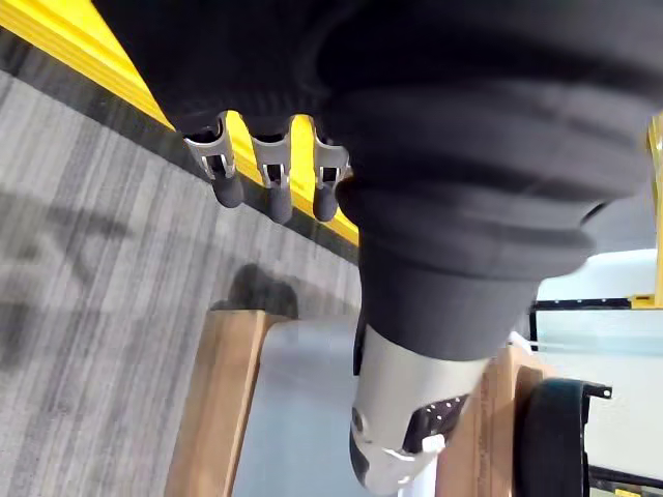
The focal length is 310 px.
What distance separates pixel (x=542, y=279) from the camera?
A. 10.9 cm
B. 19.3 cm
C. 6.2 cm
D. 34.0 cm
C. 6.2 cm

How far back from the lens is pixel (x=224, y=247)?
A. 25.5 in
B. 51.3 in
A. 25.5 in

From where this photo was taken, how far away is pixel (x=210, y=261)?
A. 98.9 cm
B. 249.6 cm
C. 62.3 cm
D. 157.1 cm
C. 62.3 cm

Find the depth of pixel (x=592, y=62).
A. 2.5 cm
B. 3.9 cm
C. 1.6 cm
B. 3.9 cm

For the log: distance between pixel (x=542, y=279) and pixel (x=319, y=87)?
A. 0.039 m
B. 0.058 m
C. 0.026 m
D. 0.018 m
B. 0.058 m

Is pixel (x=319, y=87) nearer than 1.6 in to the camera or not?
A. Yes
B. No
B. No

